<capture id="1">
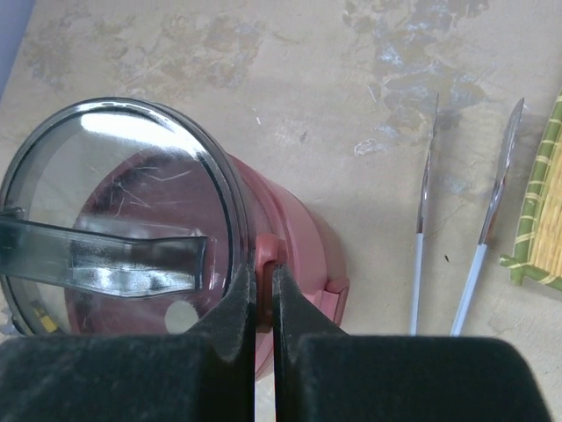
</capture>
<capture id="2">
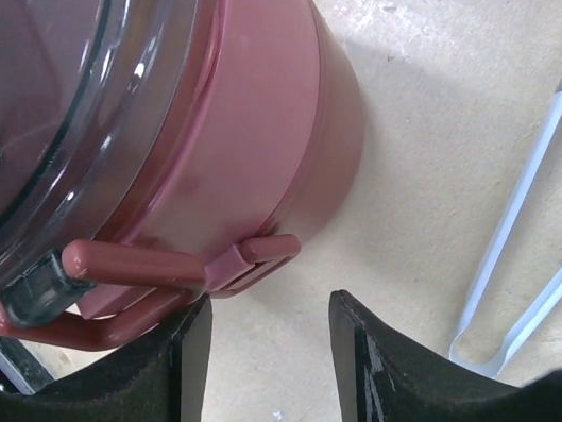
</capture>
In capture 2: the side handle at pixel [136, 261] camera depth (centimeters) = 10.5
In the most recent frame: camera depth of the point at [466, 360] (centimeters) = 22.1
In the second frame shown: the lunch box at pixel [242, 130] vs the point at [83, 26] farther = lunch box at pixel [242, 130]
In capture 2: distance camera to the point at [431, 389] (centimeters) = 7.4
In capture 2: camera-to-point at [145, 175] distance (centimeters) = 11.0
